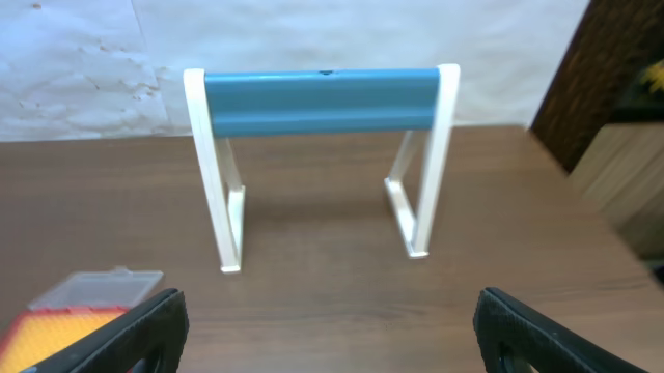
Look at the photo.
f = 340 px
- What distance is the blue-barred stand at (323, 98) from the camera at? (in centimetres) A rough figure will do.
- 38 cm
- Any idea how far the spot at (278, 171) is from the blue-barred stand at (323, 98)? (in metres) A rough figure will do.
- 0.30 m
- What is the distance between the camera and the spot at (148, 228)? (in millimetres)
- 550 mm
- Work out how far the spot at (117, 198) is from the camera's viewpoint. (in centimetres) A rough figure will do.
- 59 cm
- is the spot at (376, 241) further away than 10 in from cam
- yes
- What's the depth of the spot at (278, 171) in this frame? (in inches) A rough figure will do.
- 26 in
